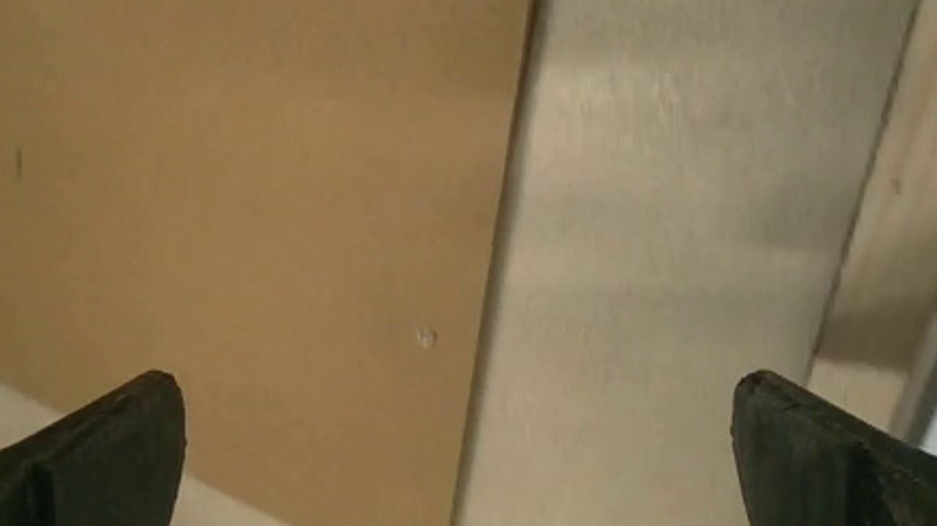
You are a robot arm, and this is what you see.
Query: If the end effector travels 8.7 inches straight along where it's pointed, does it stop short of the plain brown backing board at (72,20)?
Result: no
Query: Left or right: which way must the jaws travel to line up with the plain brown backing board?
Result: left
